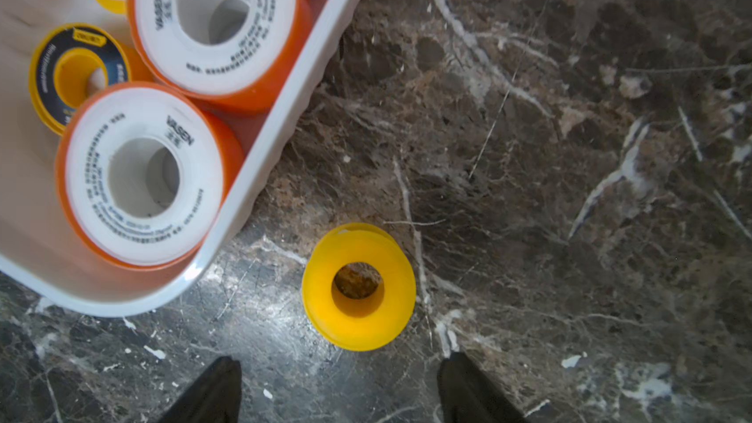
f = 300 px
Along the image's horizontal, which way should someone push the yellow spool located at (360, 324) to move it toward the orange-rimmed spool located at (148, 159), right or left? left
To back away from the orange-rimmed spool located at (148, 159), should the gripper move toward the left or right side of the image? right
